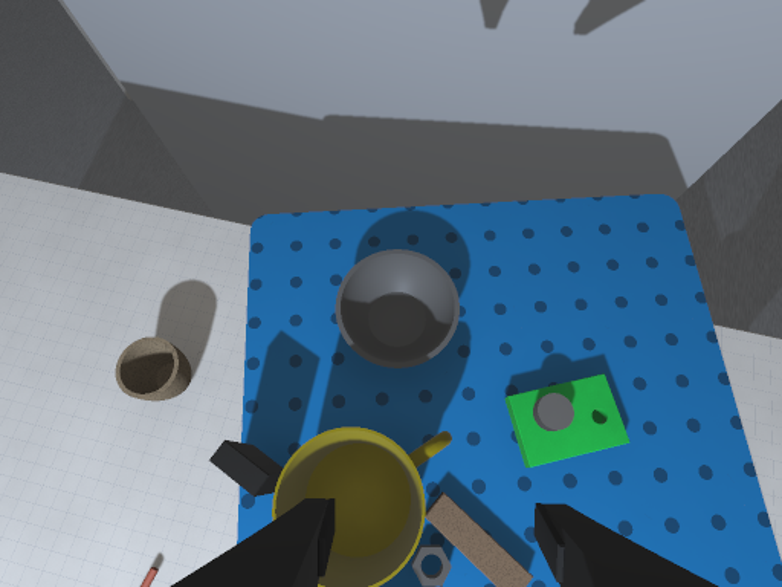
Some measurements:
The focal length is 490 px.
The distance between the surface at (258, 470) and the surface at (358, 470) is 9.3 cm.
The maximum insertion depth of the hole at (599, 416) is 1.0 cm.
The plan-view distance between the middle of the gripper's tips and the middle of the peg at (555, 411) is 13.0 cm.
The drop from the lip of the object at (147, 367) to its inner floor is 4.7 cm.
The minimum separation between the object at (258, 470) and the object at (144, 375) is 7.0 cm.
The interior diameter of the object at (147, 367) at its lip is 4.2 cm.
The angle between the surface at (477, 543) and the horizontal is 0°.
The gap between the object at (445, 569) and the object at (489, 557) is 0.7 cm.
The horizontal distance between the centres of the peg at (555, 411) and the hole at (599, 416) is 4.0 cm.
